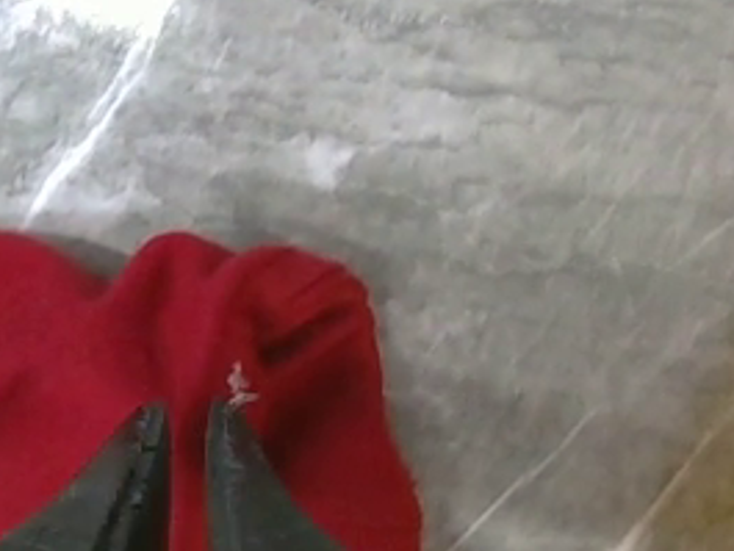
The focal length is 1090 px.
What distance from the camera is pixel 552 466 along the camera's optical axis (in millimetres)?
190

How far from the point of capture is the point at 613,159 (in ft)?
0.588

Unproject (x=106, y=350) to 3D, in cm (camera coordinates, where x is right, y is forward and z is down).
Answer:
(-4.2, 17.0, 1.2)

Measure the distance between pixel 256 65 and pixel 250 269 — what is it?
0.034 meters

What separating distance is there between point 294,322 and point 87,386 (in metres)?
0.035

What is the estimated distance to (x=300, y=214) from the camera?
0.183 m

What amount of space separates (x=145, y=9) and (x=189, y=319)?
52 mm

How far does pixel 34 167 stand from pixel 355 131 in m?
0.055

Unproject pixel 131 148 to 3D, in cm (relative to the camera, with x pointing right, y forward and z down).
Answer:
(-4.0, 18.2, -2.2)

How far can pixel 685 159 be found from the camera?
0.179m

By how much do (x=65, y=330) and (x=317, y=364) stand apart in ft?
0.135

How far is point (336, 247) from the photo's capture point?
18.4 cm

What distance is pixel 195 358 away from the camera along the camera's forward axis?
16.8 cm

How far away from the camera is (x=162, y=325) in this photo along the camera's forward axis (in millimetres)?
172

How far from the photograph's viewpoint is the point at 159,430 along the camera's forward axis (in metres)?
0.135

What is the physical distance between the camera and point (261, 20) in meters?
0.177

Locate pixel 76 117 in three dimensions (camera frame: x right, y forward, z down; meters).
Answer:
(-0.049, 0.181, -0.027)
